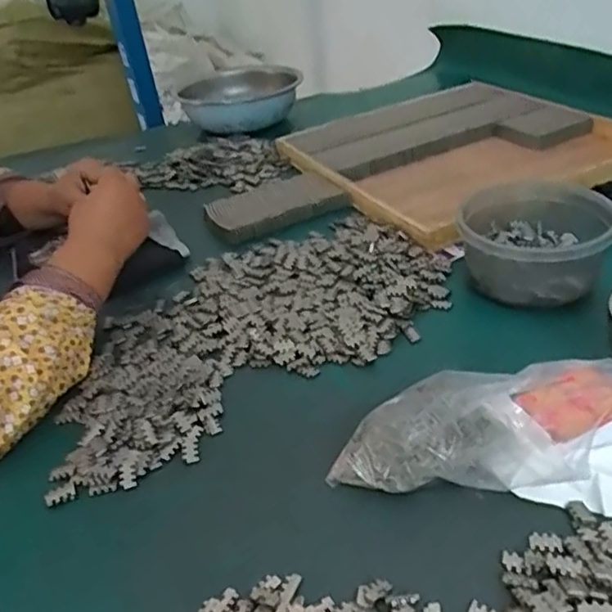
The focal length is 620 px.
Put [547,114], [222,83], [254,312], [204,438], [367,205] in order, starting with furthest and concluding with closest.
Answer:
1. [222,83]
2. [547,114]
3. [367,205]
4. [254,312]
5. [204,438]

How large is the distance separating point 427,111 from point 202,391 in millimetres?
685

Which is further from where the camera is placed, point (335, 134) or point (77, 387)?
point (335, 134)

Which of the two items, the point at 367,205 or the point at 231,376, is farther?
the point at 367,205

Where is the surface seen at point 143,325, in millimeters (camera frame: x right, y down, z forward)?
(-170, 20, 649)

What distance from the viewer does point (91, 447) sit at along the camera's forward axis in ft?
1.648

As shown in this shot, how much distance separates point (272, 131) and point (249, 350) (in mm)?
608

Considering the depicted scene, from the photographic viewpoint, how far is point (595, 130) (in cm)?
91.8

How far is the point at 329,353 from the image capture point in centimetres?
57.4

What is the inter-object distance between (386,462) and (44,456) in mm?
288

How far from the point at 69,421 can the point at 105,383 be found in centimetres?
4.7

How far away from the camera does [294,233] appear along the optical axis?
767 mm

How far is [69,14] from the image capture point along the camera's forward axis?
1.912 ft

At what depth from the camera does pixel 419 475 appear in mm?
439

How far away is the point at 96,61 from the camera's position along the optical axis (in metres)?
2.392

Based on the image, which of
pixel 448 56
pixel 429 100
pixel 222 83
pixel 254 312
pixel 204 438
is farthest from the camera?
pixel 448 56

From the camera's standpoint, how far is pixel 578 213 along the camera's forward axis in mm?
645

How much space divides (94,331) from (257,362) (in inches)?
6.71

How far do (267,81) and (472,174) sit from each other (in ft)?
1.441

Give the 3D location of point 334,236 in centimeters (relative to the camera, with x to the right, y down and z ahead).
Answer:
(3.4, -8.4, 75.5)

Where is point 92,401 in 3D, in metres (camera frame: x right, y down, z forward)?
(-0.191, 0.085, 0.555)

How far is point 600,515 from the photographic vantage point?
0.404m

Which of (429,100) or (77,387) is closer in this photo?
(77,387)
